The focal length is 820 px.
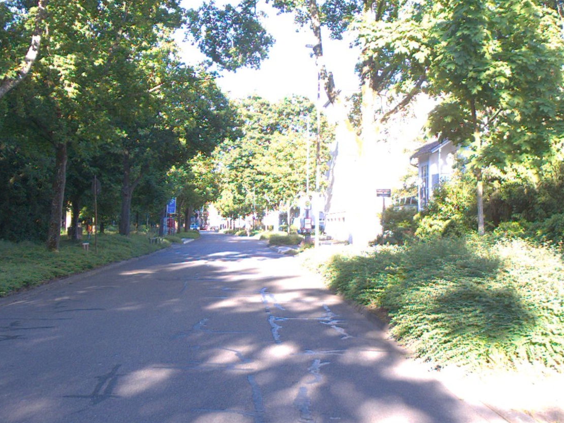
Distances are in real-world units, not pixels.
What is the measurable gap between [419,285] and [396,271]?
1898mm

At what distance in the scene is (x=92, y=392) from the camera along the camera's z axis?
758 centimetres

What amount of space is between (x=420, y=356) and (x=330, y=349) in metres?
1.17

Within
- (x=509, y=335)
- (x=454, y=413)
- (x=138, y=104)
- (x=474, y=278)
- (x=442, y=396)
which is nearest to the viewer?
(x=454, y=413)

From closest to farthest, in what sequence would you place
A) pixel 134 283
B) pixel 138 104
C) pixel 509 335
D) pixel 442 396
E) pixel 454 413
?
pixel 454 413, pixel 442 396, pixel 509 335, pixel 134 283, pixel 138 104

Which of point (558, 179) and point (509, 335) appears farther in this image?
point (558, 179)

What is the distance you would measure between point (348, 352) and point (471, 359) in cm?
195

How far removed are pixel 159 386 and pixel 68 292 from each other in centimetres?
1217

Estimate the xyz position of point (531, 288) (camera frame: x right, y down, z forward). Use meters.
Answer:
(2.83, 0.83, 9.42)

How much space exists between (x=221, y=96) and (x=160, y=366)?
37306mm

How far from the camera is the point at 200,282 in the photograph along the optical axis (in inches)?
870

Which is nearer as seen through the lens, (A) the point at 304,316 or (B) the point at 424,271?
(B) the point at 424,271

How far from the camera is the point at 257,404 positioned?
730cm

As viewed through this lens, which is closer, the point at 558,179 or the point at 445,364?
the point at 445,364

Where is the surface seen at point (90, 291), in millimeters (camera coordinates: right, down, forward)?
(-4626, 1851, 19817)

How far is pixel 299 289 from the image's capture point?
20123mm

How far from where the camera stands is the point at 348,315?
14.8 meters

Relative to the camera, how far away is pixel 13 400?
723 cm

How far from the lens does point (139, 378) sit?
823 cm

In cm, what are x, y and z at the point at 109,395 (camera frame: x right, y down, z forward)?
(-156, 157, 737)

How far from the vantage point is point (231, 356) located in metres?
9.79

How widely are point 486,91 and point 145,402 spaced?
7.91m

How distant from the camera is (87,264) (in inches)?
1039
